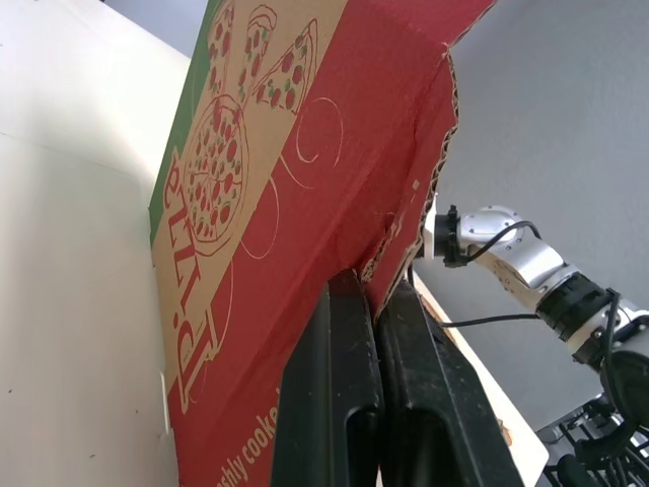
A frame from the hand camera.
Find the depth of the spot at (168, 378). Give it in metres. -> around 0.222 metres
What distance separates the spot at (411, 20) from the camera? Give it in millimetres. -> around 88 millimetres
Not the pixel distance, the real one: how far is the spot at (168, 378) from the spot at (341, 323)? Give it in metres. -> around 0.188 metres
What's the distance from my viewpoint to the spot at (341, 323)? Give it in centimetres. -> around 7.0 centimetres
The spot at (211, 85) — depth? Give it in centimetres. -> around 20.6 centimetres
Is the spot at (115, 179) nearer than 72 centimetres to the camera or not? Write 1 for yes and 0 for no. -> 1
